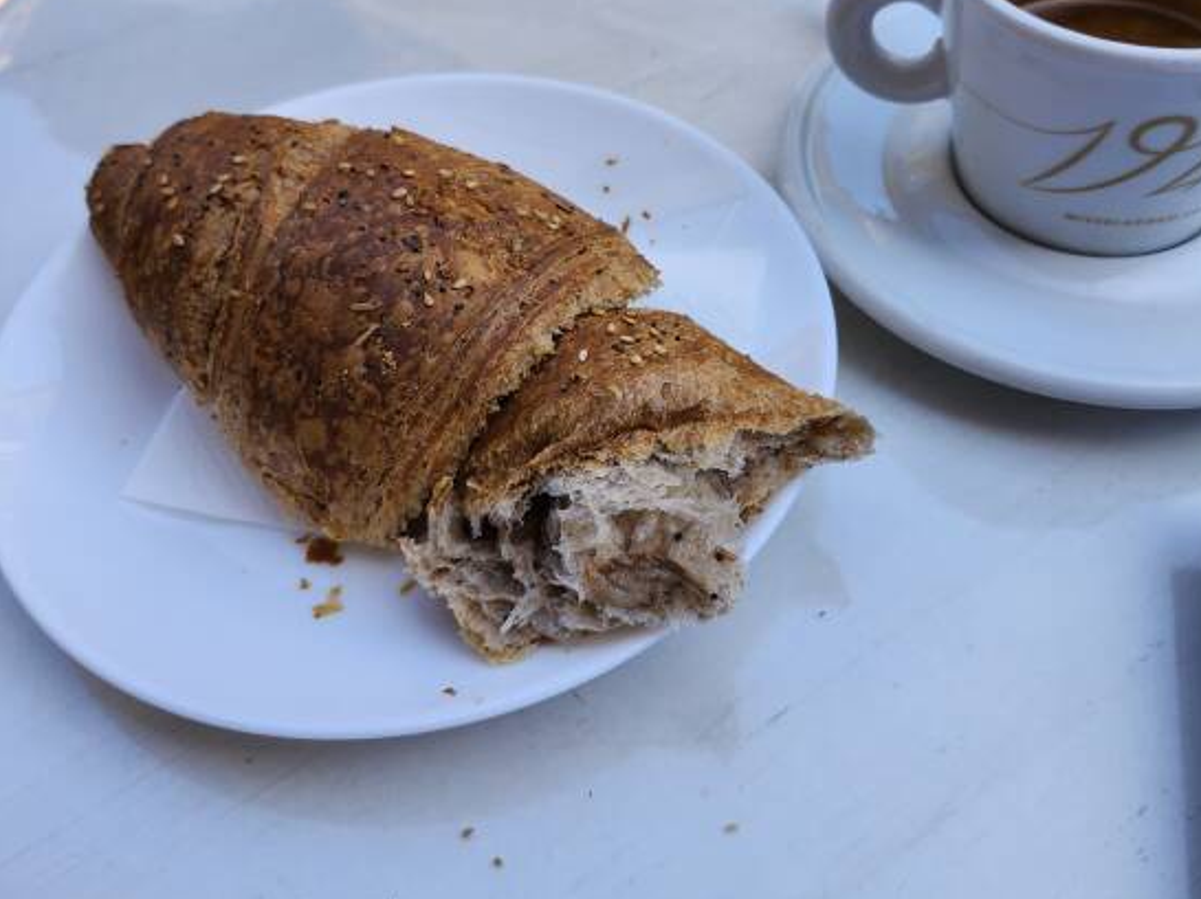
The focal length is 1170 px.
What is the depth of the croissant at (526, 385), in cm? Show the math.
Endpoints: (118, 143), (724, 613)
True size ~ 14.9 cm
Size in pixels = sqrt((724 - 118)**2 + (613 - 143)**2) = 767 px
Distance = focal length * true size / size in pixels = 1170 * 14.9 / 767 = 22.7 cm
